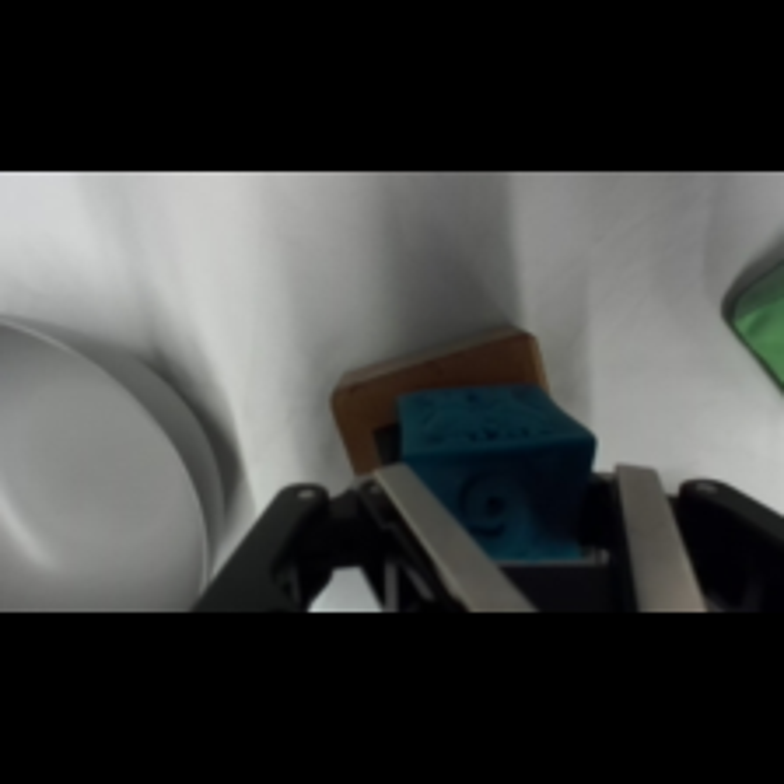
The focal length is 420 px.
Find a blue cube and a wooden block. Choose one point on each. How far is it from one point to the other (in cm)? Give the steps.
Blue cube: pixel (516, 470), depth ≈ 12.2 cm
Wooden block: pixel (362, 400), depth ≈ 17.4 cm
Gap across the image ≈ 5.2 cm
Depth gap = 17.4 − 12.2 = 5.2 cm
Total distance = √(gap across the image² + depth gap²) = √(5.2² + 5.2²) = 7.4 cm
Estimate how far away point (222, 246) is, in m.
0.199
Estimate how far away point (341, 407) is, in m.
0.175
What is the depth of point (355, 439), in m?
0.178
